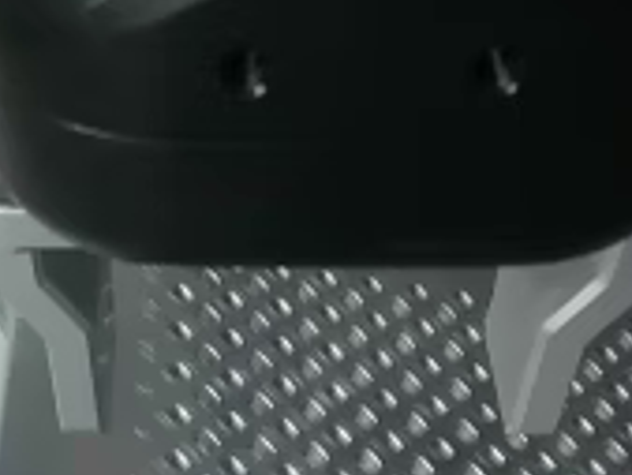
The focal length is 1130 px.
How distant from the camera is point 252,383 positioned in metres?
0.42

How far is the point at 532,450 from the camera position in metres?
0.43

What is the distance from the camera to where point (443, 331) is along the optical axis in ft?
1.54

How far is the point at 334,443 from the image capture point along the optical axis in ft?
1.35

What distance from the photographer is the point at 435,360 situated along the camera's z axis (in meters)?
0.46

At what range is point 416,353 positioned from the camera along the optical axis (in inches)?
17.91

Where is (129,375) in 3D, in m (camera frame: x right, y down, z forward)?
(-0.068, 0.050, 0.409)

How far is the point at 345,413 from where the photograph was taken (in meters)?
0.42

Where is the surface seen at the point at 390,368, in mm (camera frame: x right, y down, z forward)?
(29, 51, 446)

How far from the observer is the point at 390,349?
454 millimetres

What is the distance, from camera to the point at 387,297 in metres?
0.47

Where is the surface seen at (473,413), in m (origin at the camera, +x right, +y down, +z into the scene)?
(0.061, 0.068, 0.441)
